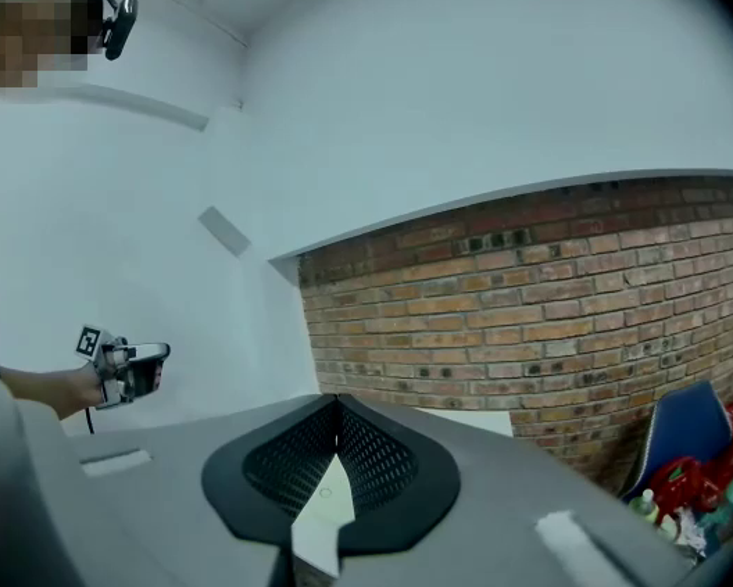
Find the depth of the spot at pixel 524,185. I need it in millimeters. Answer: 420 millimeters.
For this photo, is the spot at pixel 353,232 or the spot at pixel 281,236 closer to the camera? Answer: Closer: the spot at pixel 353,232
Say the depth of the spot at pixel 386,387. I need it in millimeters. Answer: Approximately 796 millimeters.
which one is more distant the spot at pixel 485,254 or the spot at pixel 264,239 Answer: That would be the spot at pixel 264,239.
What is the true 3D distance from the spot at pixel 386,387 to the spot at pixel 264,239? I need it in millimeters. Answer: About 789 millimeters, straight-line.
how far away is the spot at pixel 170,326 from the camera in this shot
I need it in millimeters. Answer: The depth is 547 millimeters.
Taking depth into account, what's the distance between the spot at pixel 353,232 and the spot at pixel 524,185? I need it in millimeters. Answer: approx 489 millimeters
